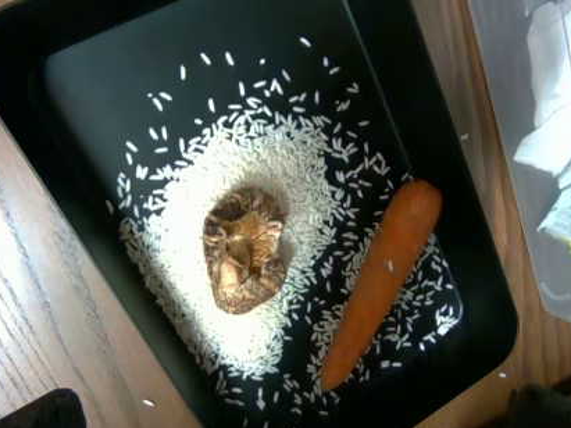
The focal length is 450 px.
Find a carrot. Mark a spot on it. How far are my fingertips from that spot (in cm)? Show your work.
Where the fingertips would meet: at (293, 411), depth ≈ 9.5 cm
Carrot: at (413, 210), depth ≈ 25.1 cm
Forward = object depth − fingertip depth = 25.1 − 9.5 = 15.6 cm
Right of the fingertips ≈ 6.5 cm
Down from the fingertips ≈ -5.6 cm
Straight-line distance = √(forward² + right² + down²) = √(15.6² + 6.5² + (-5.6)²) = 17.8 cm
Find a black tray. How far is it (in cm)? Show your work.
Pixel: (367, 29)
Edges: (110, 283), (433, 72)
Apparent span = √((433 − 110)² + (283 − 72)²) = 386 px
Physical span ≈ 19.6 cm
Distance from the camera = focal length × physical span / apparent span = 450 × 19.6 / 386 = 22.8 cm
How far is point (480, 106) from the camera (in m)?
0.284
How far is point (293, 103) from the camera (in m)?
0.245
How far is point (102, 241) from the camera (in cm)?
22.5
